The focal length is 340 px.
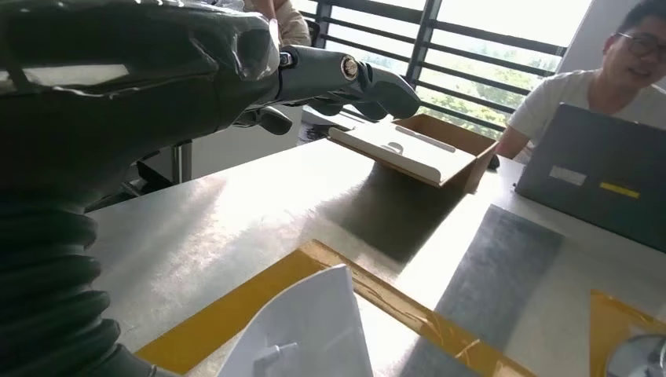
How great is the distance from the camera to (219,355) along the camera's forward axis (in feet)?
0.939
